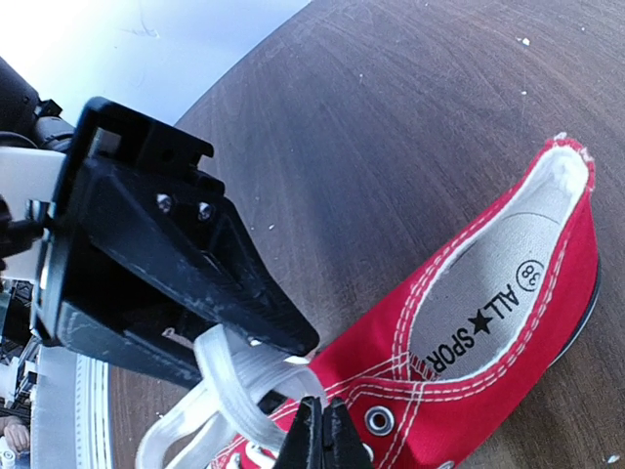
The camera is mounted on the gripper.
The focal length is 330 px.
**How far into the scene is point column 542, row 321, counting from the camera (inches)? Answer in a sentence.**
Point column 542, row 321 lies at roughly 3.0 inches from the camera.

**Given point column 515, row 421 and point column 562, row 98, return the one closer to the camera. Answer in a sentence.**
For point column 515, row 421 versus point column 562, row 98, closer to the camera is point column 515, row 421.

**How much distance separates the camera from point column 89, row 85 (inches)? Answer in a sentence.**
Point column 89, row 85 has a depth from the camera of 18.6 inches.

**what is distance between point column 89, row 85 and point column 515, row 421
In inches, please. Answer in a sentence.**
The actual distance between point column 89, row 85 and point column 515, row 421 is close to 28.3 inches.

